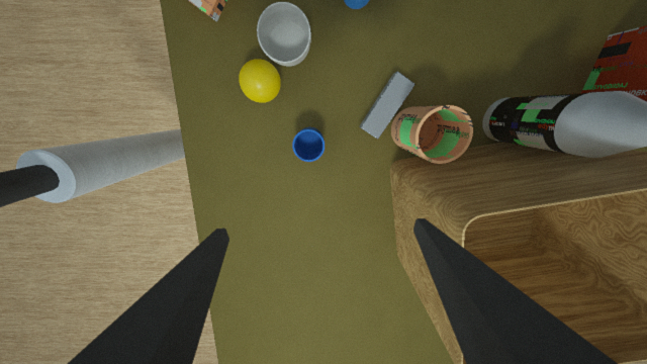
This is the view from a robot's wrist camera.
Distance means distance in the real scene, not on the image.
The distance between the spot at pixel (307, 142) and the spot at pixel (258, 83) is 11cm.
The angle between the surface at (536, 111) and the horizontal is 90°.
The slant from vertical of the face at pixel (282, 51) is 90°.
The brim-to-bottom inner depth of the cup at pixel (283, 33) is 5cm.
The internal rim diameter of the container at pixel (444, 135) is 6cm.
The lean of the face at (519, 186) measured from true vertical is 0°.
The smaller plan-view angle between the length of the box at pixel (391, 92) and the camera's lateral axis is 58°.
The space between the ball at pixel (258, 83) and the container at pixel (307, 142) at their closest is 6cm.
